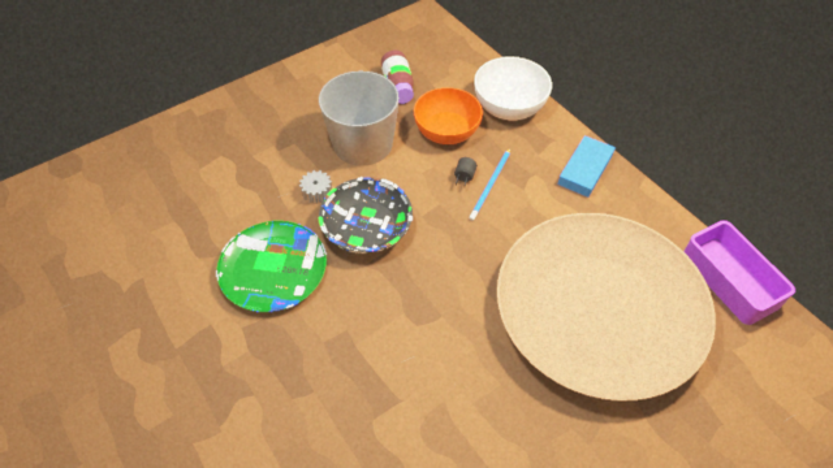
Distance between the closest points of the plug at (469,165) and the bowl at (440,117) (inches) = 1.1
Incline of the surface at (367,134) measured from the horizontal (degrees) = 84
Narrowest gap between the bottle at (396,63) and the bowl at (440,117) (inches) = 1.2
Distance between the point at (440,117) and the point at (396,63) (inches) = 4.6
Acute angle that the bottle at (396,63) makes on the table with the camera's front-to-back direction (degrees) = 12
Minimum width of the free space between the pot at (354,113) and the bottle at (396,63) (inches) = 1.7
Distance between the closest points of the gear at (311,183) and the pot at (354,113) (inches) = 1.7
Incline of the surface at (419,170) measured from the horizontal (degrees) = 0
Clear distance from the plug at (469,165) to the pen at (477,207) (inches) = 0.9
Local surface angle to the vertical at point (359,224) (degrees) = 90
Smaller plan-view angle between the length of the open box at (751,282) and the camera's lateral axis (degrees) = 62
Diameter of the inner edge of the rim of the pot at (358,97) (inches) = 4.2
